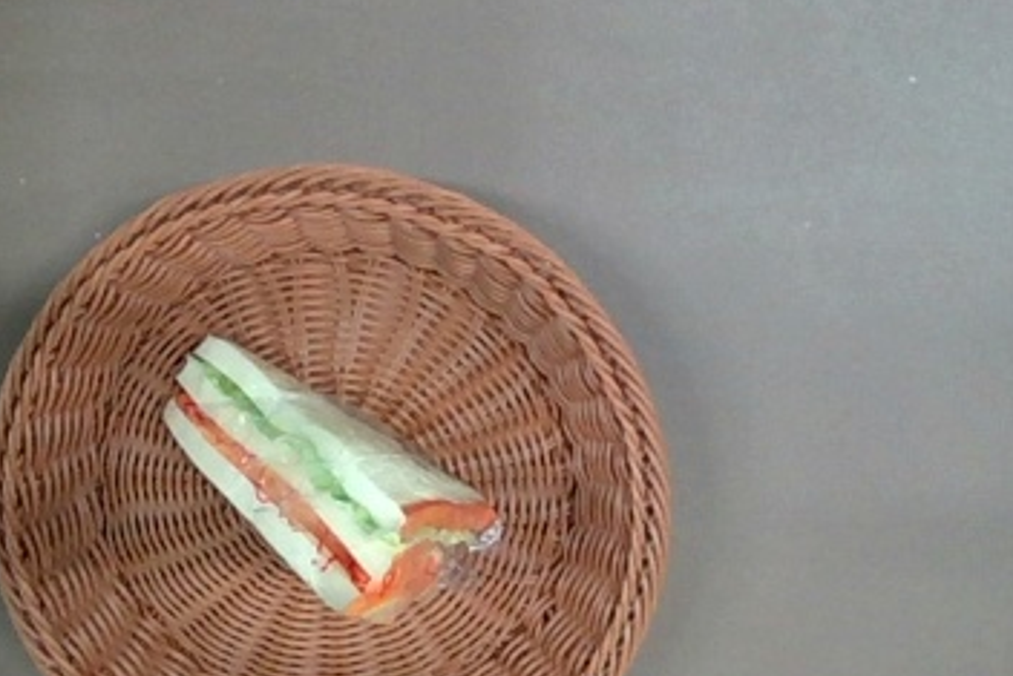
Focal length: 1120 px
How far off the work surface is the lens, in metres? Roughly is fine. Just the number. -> 0.51
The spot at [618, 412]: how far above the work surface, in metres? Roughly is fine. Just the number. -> 0.06
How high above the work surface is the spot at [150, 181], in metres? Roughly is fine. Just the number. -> 0.00
